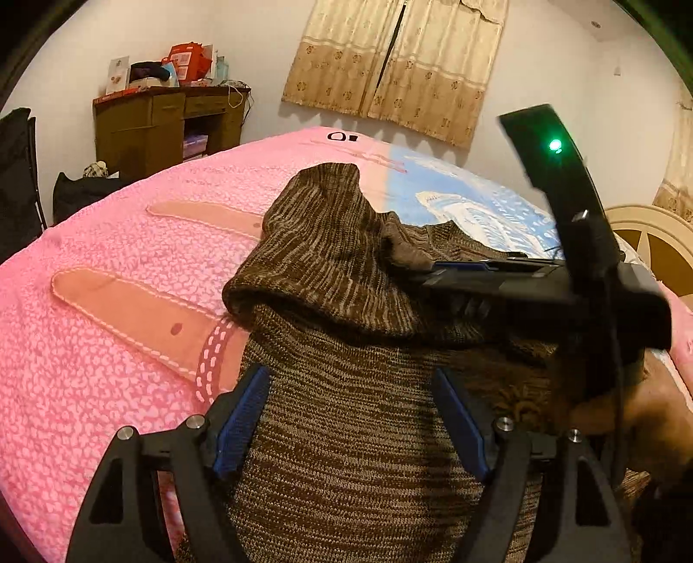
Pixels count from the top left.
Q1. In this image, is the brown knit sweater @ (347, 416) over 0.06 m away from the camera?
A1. yes

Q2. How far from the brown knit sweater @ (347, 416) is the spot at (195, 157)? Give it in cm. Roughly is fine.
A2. 191 cm

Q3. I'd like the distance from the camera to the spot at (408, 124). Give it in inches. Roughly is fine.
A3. 62 in

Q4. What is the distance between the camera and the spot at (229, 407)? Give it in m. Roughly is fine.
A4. 0.08 m

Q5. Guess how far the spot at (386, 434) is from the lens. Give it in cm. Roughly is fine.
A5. 10 cm

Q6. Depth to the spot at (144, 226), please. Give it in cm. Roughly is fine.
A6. 16 cm

